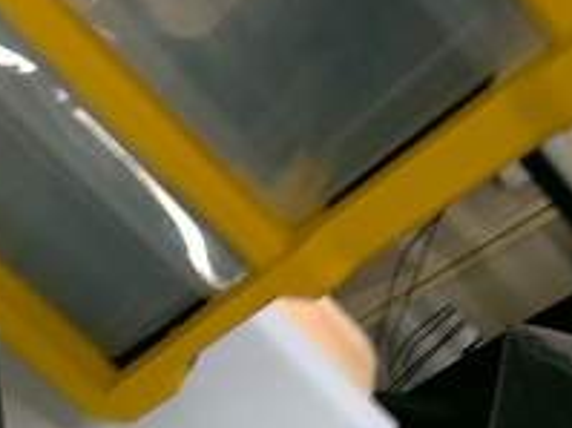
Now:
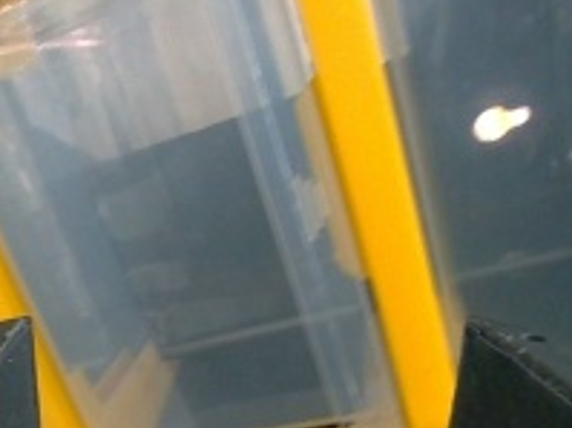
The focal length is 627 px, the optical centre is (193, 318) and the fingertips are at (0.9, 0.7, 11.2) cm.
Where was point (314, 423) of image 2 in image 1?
[463, 91]
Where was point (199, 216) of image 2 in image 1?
out of view
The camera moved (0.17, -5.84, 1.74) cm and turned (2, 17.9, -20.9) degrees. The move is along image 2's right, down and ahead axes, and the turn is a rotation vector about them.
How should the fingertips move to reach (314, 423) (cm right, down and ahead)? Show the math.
Match in image 1: (463, 91)
Lens distortion: small
Corrected for the turn = (463, 91) rotated by (-2, -17.9, 20.9) degrees = (306, 201)
Parallax in y = 201 - 423 = -222 px
Pixels from centre = 201 - 318 = -117 px
Depth = (focal length × move down - pixels from centre × move ahead) / parallax = (627 × (-5.84) - (-117) × 1.74) / (-222) = (-3661.68 - (-203.58)) / (-222) = -3458.1 / (-222) = 15.6 cm
Right of the camera = (x - centre x) × depth / focal length = (314 - 193) × 15.6 / 627 = 3.0 cm
Down from the camera = (y - centre y) × depth / focal length = (423 - 318) × 15.6 / 627 = 2.6 cm
From the fingertips = (right, down, depth) - fingertips = (3.0, 2.6, 15.6) - (0.9, 0.7, 11.2) = (2.1, 1.9, 4.4) cm
Between the fingers? no
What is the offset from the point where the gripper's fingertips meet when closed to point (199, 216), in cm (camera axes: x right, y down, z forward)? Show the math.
Match in image 1: out of view, so can't triangulate
Estimated depth ≈ 13.9 cm
Right of the camera = (x - centre x) × depth / focal length = (199 - 193) × 13.9 / 627 = 0.1 cm
Down from the camera = (y - centre y) × depth / focal length = (216 - 318) × 13.9 / 627 = -2.3 cm
From the fingertips = (right, down, depth) - fingertips = (0.1, -2.3, 13.9) - (0.9, 0.7, 11.2) = (-0.8, -3.0, 2.7) cm
Between the fingers? no
